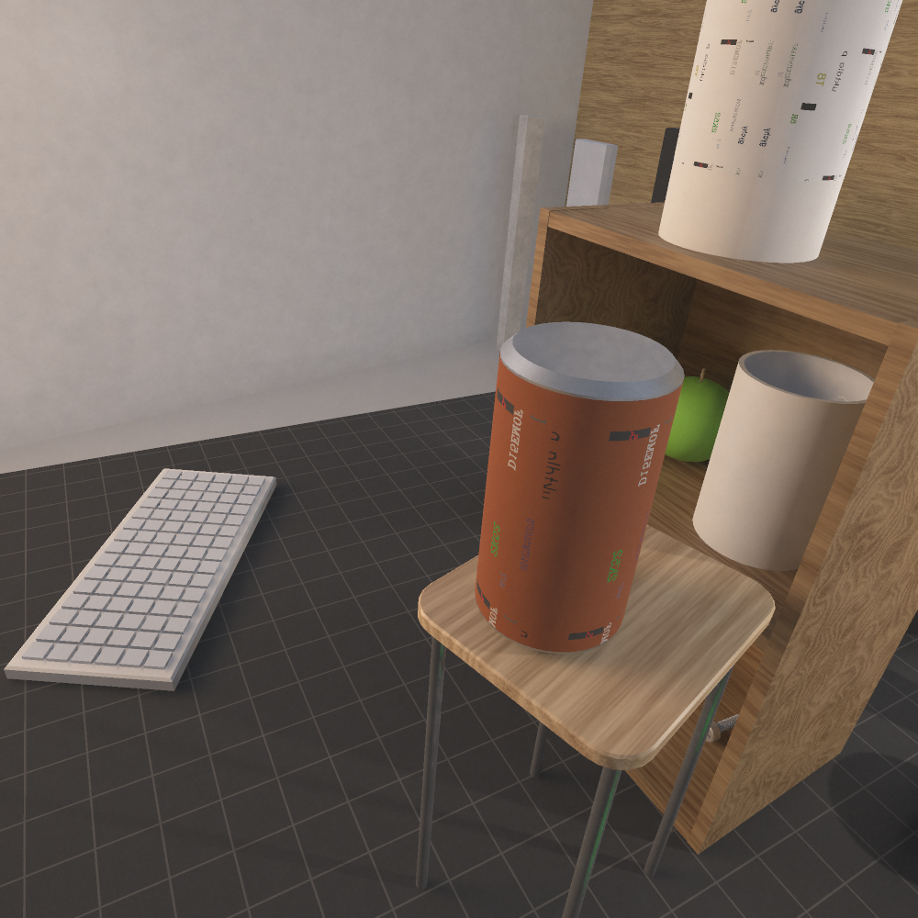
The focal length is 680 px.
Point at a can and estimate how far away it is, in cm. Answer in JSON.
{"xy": [571, 480], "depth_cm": 23.5}
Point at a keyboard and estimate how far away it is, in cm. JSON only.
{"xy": [149, 586], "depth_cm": 60.9}
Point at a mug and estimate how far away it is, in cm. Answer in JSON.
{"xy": [778, 455], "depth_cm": 38.2}
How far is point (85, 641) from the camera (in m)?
0.549
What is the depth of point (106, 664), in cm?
53.2
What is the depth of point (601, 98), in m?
3.507
